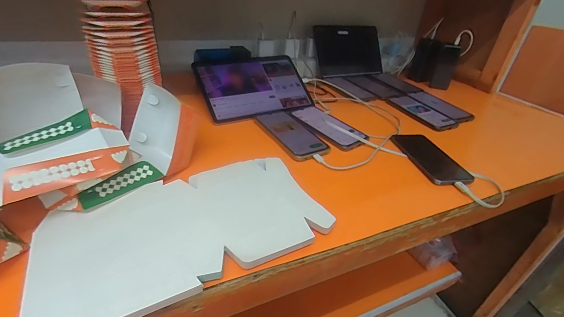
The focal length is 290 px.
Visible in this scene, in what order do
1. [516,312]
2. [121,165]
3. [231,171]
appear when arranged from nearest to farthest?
[121,165] → [231,171] → [516,312]

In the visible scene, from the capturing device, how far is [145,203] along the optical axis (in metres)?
0.378

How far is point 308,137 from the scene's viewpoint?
0.567 meters

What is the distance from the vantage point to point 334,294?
3.439 feet

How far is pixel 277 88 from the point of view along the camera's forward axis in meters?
0.681

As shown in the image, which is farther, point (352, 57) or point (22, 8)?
point (352, 57)

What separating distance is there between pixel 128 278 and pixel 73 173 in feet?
0.448

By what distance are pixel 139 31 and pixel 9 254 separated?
1.209ft

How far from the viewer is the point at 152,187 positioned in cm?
40.2

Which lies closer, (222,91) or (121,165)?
(121,165)

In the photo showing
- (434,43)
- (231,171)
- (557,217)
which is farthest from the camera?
(434,43)

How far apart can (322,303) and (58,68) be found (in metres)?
0.991

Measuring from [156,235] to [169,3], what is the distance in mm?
644

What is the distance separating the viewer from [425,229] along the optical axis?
17.28 inches

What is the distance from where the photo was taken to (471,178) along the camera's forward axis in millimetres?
499

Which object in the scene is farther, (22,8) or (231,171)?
(22,8)

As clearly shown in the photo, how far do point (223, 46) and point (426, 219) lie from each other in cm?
67.3

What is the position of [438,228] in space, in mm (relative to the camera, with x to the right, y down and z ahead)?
(242, 108, 453)

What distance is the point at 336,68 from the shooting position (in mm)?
940

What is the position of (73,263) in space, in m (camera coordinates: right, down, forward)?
(-0.210, 0.106, 0.295)

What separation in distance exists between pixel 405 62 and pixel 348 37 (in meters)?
0.214

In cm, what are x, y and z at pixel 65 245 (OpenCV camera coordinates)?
(-23.0, 9.3, 31.0)

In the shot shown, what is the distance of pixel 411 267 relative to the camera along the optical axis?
3.664 ft
